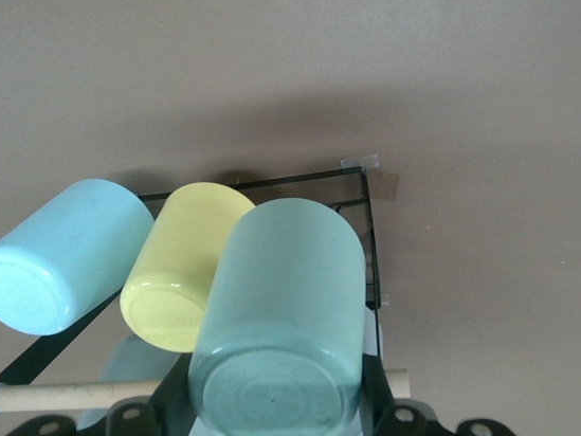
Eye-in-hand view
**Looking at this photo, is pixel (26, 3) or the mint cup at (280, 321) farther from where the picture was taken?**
pixel (26, 3)

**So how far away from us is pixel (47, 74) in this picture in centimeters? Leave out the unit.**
33.8

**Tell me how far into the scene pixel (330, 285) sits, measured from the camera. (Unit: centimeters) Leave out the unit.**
14.3

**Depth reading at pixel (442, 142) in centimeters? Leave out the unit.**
31.5

